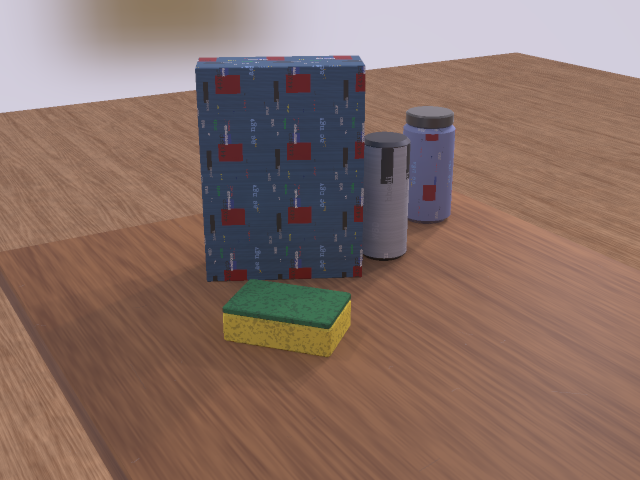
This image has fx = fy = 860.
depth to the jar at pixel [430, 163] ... 1018 mm
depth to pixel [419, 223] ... 1055 mm
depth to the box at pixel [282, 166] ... 855 mm
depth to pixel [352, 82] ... 829 mm
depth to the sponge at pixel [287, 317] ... 747 mm
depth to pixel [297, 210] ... 874 mm
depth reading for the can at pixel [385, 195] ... 914 mm
